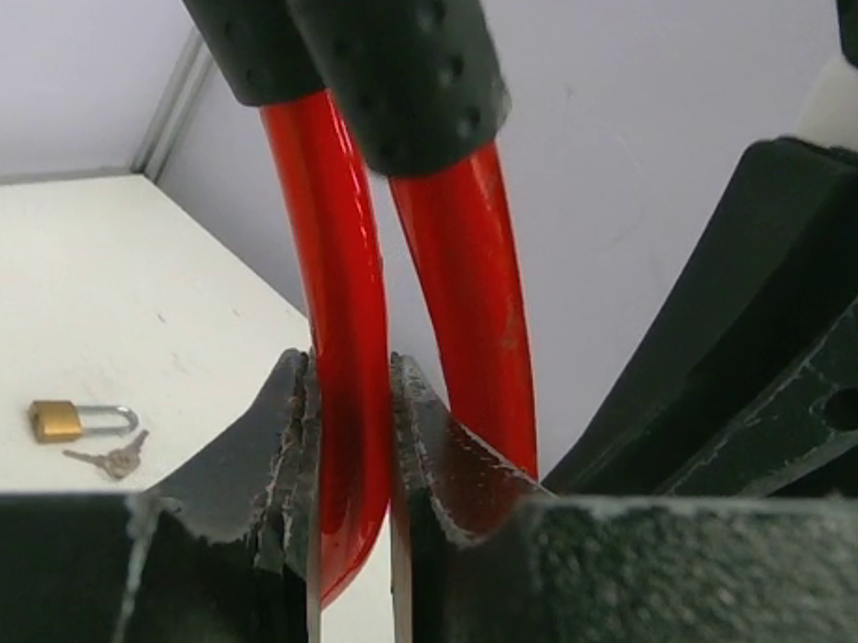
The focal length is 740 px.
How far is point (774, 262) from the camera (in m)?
0.153
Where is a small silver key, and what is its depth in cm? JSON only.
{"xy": [118, 462], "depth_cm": 49.3}
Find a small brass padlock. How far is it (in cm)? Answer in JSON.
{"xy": [55, 419], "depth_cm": 48.1}
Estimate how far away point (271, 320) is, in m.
0.736
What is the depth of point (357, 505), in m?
0.124
